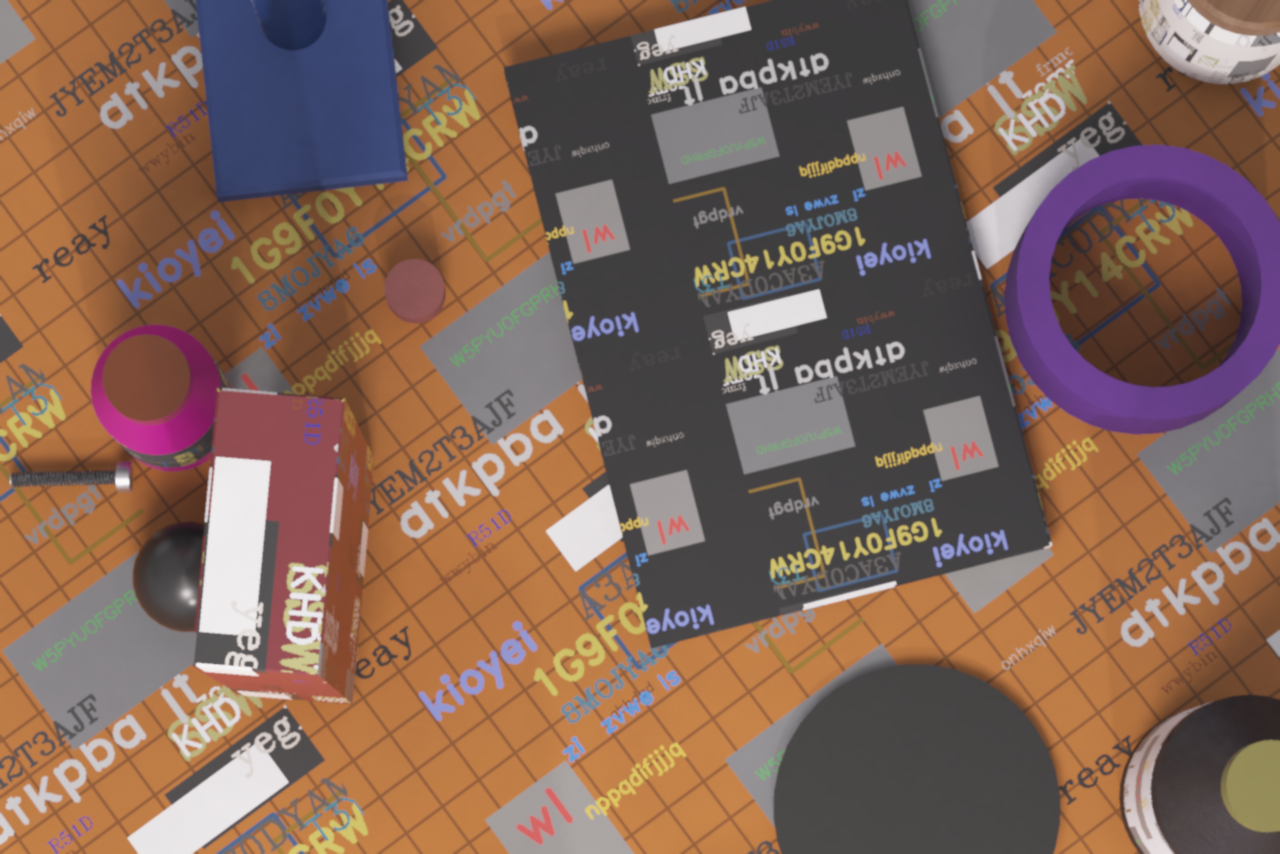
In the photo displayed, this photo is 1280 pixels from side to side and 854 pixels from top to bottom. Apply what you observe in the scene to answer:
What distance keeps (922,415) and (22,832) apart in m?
0.360

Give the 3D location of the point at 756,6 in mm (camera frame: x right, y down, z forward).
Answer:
(43, -155, 1618)

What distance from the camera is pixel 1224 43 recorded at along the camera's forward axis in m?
1.555

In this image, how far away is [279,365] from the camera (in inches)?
63.52

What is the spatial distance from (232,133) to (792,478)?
240mm

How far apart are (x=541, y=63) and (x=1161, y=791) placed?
0.356 metres

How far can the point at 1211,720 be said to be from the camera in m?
1.488

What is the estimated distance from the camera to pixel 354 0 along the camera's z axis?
1613 mm

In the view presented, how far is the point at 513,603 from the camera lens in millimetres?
1604

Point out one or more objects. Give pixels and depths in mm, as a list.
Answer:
- bottle [158, 396]: 1513 mm

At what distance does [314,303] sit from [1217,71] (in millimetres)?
340

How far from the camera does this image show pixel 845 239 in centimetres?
160.9

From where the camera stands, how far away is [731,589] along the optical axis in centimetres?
159.4

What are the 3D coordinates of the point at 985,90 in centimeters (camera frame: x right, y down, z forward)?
(12.8, -12.4, 162.7)

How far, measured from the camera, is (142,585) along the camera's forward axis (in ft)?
5.156
